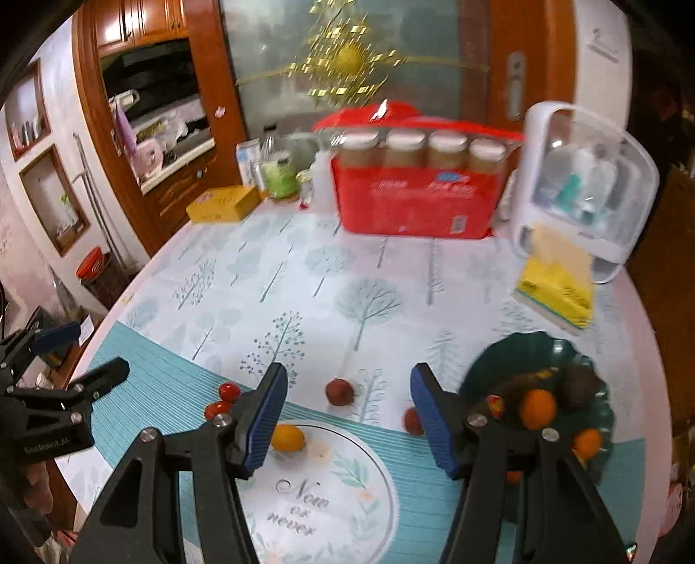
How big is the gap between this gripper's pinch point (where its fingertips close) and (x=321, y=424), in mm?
176

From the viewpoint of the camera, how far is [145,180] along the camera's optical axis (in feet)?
3.280

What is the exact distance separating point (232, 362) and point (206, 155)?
5.244 ft

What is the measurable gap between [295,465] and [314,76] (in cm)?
70.1

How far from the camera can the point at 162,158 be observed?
1.063m

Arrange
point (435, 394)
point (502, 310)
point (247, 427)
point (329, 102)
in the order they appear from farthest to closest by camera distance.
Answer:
1. point (329, 102)
2. point (502, 310)
3. point (435, 394)
4. point (247, 427)

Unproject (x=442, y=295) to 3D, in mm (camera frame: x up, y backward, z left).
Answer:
(5, -372, -138)

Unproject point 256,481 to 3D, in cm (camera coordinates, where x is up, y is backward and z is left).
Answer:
(-19.8, -22.5, 9.9)

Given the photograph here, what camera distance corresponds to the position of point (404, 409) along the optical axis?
0.271 metres

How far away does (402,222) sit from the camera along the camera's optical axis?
0.440 metres

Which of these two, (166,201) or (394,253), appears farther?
(166,201)

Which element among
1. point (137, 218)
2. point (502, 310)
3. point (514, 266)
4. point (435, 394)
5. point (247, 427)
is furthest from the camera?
point (137, 218)

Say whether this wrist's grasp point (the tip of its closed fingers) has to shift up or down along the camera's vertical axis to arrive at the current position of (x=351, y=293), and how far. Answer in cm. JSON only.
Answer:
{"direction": "up", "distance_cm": 4.4}

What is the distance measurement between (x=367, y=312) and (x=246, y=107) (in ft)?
1.997

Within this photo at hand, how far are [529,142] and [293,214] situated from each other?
49.0 cm

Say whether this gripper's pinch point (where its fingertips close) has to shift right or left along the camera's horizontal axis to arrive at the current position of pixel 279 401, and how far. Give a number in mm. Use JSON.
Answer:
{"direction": "left", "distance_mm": 28}

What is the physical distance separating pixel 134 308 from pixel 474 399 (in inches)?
23.83

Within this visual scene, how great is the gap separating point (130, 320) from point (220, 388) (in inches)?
12.20

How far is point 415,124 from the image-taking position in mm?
314

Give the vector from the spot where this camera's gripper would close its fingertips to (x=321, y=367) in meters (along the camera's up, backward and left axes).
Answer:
(-0.048, -0.186, 0.034)

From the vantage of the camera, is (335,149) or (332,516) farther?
(335,149)

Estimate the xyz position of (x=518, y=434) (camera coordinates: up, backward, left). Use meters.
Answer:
(-0.045, -0.065, -0.056)

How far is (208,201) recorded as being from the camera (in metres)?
0.576

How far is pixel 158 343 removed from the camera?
0.355 metres

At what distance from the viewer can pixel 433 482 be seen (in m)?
0.213

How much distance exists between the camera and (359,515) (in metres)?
0.198

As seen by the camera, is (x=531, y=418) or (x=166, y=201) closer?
(x=531, y=418)
